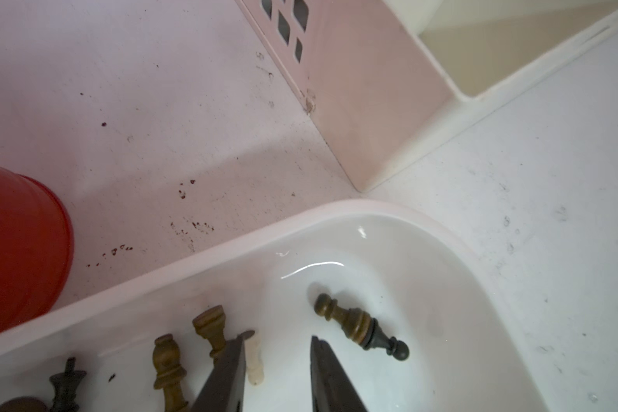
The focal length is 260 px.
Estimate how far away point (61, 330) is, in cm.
8.3
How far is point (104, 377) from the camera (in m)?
0.130
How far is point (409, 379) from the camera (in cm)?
13.9
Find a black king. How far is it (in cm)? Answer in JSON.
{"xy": [64, 390], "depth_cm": 12.1}
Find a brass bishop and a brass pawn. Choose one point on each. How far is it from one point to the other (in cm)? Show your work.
Brass bishop: pixel (167, 374), depth ≈ 12.4 cm
Brass pawn: pixel (357, 327), depth ≈ 13.1 cm
Difference in the image plane ≈ 9.4 cm
Depth difference = 13.1 − 12.4 = 0.7 cm
Distance = √(difference in the image plane² + depth difference²) = √(9.4² + 0.7²) = 9.4 cm
